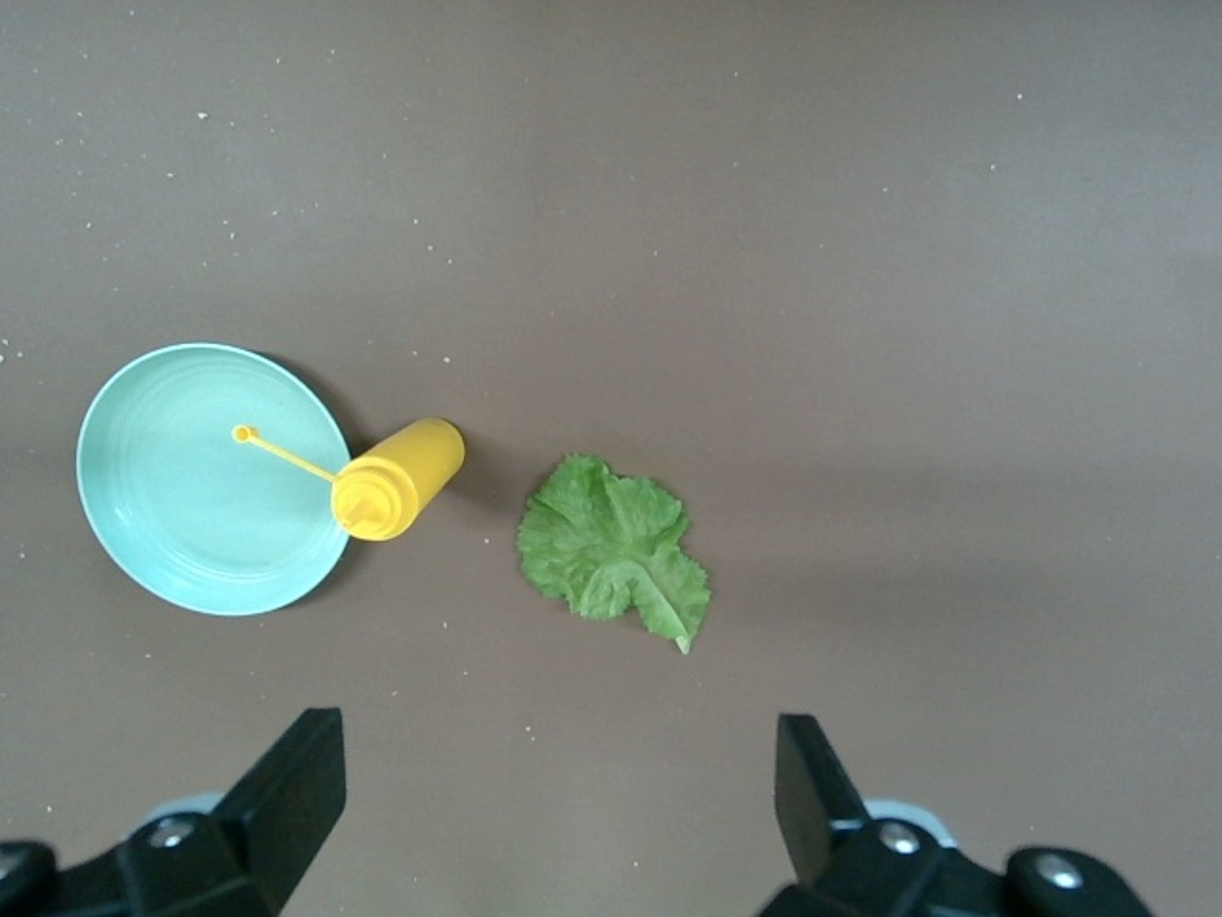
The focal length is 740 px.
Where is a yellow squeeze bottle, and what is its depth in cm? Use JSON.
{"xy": [384, 488], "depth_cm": 39.2}
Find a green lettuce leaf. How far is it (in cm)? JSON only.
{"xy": [600, 533], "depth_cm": 54.2}
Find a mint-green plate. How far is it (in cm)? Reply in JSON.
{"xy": [214, 524], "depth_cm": 54.8}
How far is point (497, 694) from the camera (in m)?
0.578
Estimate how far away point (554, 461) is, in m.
0.539
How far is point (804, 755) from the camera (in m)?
0.129
